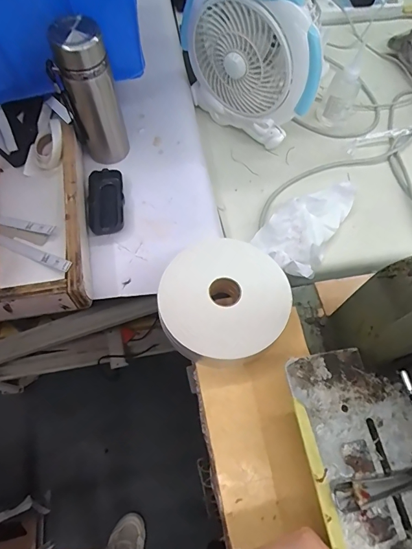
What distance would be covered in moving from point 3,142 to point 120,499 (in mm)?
1043

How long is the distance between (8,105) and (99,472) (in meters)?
1.05

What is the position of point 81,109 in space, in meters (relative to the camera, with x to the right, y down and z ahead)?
(-0.180, -0.239, 0.543)

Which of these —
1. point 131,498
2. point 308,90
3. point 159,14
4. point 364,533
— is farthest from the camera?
point 131,498

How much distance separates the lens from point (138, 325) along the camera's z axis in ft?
3.29

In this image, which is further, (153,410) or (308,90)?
(153,410)

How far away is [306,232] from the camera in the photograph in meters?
0.60

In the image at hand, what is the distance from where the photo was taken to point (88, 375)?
1.26 m

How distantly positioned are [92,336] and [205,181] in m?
0.60

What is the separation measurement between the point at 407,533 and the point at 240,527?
16.7 centimetres

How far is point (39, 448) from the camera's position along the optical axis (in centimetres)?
118.6

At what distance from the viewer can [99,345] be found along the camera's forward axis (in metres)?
1.02

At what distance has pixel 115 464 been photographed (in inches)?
45.89

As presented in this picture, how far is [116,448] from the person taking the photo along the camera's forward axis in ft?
3.91

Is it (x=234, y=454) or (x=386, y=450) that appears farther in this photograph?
(x=234, y=454)

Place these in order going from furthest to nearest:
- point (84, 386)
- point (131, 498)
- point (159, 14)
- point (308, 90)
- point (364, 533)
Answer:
point (84, 386), point (131, 498), point (159, 14), point (308, 90), point (364, 533)

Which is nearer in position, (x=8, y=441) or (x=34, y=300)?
(x=34, y=300)

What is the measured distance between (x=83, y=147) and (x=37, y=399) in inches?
36.48

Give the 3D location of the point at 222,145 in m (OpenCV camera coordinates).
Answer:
(0.031, -0.245, 0.711)

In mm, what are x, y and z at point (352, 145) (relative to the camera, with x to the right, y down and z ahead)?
(284, -250, 726)

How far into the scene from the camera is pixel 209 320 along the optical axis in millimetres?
459

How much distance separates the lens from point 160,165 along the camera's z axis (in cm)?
62.5

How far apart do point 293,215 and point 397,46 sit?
558mm
